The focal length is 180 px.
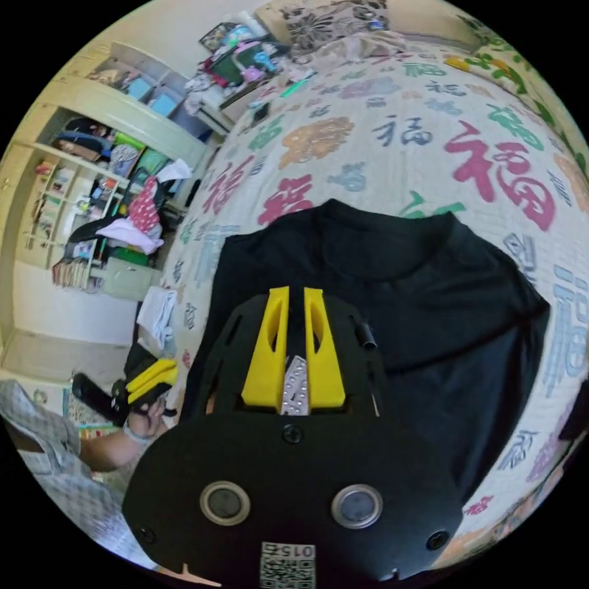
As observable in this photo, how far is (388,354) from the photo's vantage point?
0.559ft

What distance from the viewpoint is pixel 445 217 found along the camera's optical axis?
6.15 inches

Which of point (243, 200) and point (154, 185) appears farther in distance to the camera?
point (154, 185)

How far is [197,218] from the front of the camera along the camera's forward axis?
1.704 ft

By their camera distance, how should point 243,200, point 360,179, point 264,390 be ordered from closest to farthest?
point 264,390 < point 360,179 < point 243,200

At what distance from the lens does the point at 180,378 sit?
39.3 cm

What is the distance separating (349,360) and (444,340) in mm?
147

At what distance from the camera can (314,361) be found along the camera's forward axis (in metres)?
0.072

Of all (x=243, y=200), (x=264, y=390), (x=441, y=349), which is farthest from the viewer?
(x=243, y=200)

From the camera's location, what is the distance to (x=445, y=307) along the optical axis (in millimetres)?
147

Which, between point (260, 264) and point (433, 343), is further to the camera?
point (260, 264)

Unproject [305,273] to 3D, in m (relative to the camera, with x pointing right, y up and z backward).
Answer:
(0.015, 0.029, -0.248)

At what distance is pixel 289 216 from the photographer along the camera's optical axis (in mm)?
287

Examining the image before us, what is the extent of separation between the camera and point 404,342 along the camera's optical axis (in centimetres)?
16.4

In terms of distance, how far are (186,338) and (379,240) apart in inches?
17.70

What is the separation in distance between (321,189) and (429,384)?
30.3 centimetres

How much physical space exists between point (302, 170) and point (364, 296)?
26.0cm

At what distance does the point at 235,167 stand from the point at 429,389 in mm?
652

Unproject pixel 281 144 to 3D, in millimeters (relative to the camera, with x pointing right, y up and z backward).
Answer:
(-32, 364, -353)

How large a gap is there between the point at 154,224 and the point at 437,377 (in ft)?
3.888

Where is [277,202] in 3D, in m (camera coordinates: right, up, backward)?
(-0.031, 0.171, -0.311)

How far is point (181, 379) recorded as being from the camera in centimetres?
39.0

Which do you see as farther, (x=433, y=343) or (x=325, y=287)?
(x=325, y=287)
